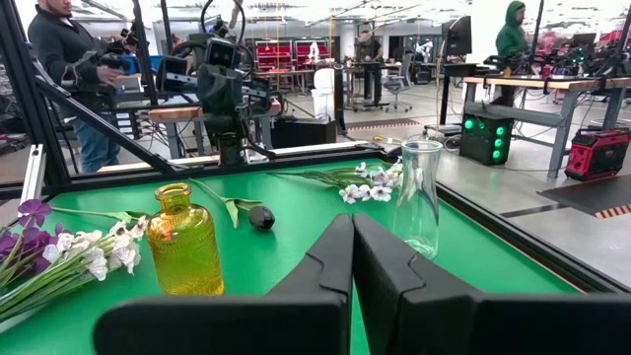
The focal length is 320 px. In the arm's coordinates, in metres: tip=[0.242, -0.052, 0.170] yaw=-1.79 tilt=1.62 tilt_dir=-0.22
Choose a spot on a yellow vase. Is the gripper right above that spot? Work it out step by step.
Yellow vase: at (182, 243)
Where the gripper would land: below the picture
Gap right in the picture ≈ -0.145 m
Gap up in the picture ≈ 0.184 m
Picture right, in the arm's axes = (cos(yaw), sin(yaw)) = (cos(-1.79), sin(-1.79)) = (-0.217, -0.976)
Picture up, in the arm's axes = (-sin(yaw), cos(yaw)) = (0.976, -0.217)
Move = gap right * picture right + gap up * picture up = -0.145 * (-0.217, -0.976) + 0.184 * (0.976, -0.217) = (0.211, 0.102) m
Target = tip + move = (0.242, -0.052) + (0.211, 0.102) = (0.453, 0.050) m
Distance to move = sqrt(0.211^2 + 0.102^2) = 0.234 m
Lined up (within 0.02 m)? 0.234 >= 0.02, so no
